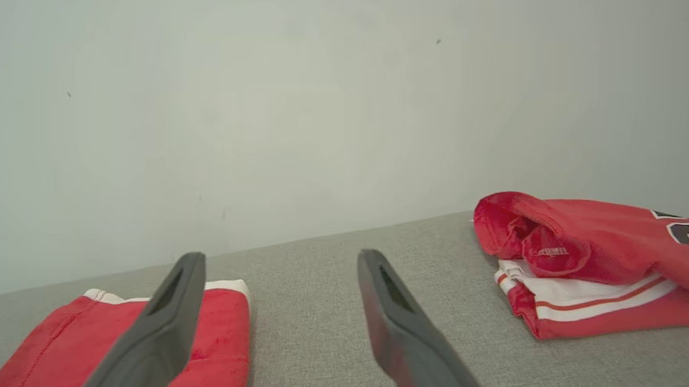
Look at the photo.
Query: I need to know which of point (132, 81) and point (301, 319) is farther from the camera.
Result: point (132, 81)
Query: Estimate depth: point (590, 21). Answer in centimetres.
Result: 61.8
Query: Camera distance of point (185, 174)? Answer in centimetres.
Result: 62.5
